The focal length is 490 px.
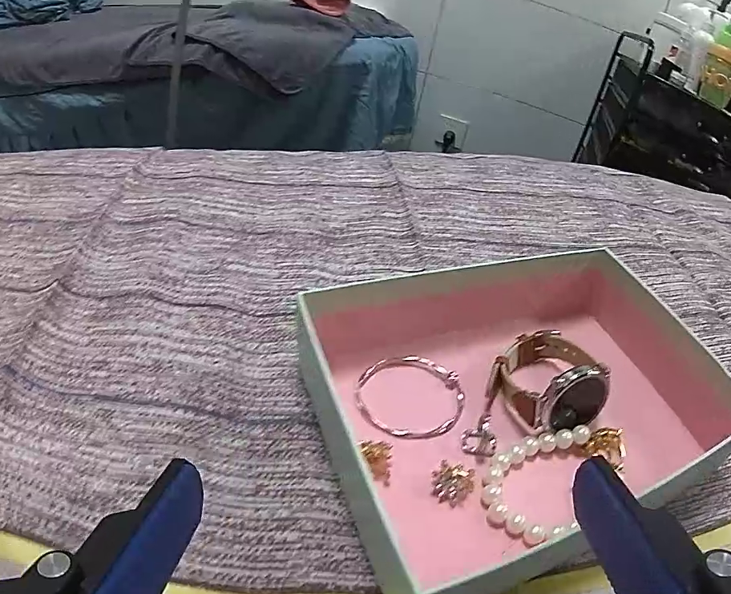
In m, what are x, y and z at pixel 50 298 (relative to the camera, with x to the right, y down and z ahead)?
(-0.190, -0.001, 0.253)

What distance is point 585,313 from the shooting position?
307 millimetres

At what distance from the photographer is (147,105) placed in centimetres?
81.4

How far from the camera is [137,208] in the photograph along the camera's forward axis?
0.347 meters

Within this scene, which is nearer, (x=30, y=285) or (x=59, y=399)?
(x=59, y=399)

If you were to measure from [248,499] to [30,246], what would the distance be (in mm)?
246

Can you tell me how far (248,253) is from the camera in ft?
1.060

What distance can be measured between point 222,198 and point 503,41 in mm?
1161

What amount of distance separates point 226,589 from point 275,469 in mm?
60

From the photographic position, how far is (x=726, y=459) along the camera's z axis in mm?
217

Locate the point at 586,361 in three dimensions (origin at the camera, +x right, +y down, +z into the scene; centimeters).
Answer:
(12.0, 3.4, 24.7)

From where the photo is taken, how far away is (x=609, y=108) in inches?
37.84

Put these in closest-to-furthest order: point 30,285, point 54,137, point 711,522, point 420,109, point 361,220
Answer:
point 711,522 → point 30,285 → point 361,220 → point 54,137 → point 420,109

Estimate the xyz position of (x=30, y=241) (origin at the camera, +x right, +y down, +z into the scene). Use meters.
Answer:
(-0.243, -0.043, 0.296)

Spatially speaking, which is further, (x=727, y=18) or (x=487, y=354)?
(x=727, y=18)

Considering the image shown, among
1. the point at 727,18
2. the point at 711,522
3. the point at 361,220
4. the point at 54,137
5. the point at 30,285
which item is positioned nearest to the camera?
the point at 711,522

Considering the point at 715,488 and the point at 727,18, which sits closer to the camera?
the point at 715,488

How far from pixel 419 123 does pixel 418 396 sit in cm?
131.2

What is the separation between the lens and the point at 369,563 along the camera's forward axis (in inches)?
6.92

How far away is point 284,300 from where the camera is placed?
0.294m

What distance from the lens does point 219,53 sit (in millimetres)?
734

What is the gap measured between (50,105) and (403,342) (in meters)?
1.051

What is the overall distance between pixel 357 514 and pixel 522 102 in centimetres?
136.4
